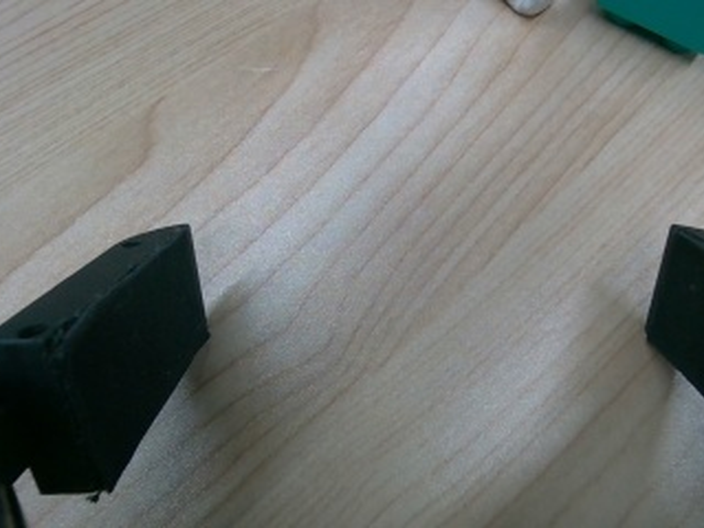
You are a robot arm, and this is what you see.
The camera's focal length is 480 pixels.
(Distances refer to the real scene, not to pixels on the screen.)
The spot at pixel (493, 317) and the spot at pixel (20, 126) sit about 4.7 inches from each other.
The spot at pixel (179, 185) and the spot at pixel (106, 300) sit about 2.2 inches from each other.
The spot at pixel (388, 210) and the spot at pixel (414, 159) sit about 0.6 inches from each other.
